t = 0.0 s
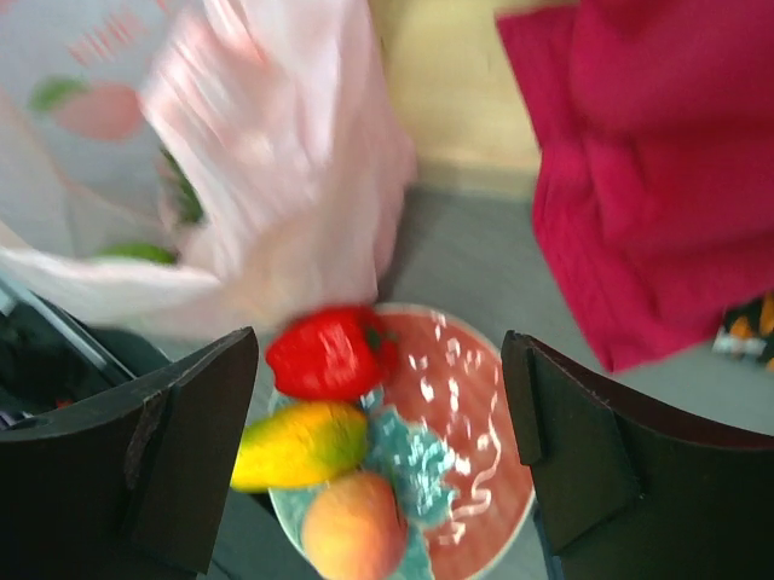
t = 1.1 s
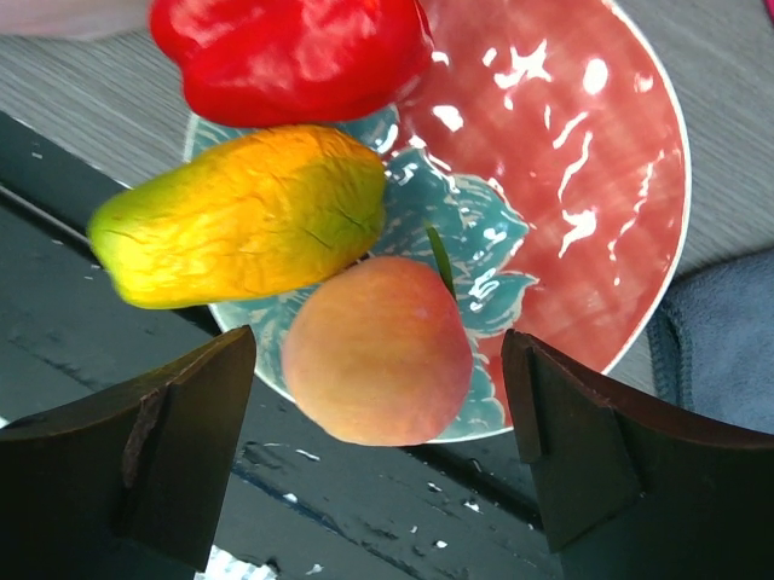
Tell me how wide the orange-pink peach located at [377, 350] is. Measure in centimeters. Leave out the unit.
6.8
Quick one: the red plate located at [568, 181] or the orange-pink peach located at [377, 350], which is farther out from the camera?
red plate
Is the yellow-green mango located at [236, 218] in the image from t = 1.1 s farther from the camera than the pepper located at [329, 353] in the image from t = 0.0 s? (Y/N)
N
